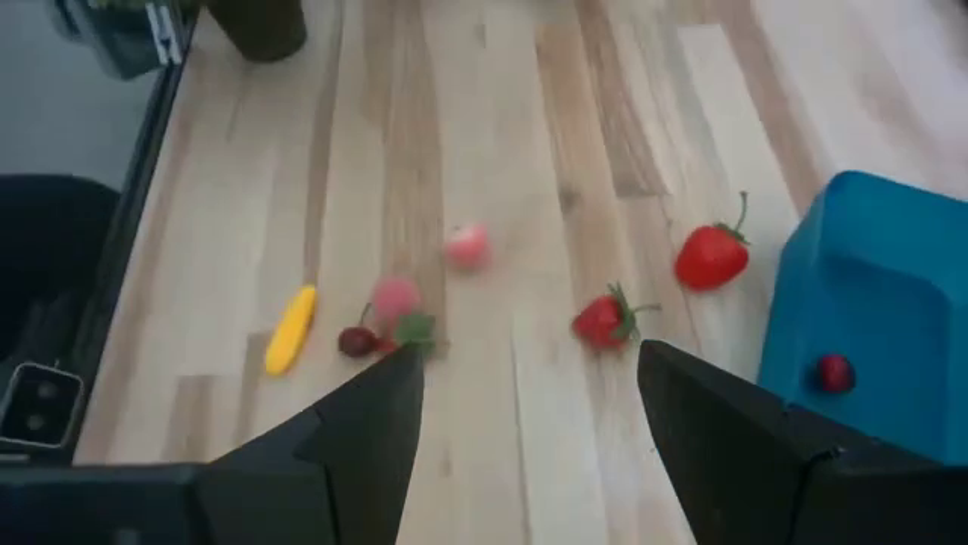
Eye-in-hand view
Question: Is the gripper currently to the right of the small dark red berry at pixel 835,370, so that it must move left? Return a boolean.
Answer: False

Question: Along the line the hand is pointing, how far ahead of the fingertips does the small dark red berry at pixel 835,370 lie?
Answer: About 15.6 cm.

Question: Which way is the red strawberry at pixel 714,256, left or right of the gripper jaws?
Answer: Right.

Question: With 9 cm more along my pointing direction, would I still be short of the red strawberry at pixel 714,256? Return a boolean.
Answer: True

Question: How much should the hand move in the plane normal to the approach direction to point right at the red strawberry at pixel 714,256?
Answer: Right 13.7 cm and down 4.3 cm.

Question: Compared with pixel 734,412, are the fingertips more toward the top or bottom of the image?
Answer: Top.

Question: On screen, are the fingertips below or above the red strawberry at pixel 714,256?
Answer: Below.

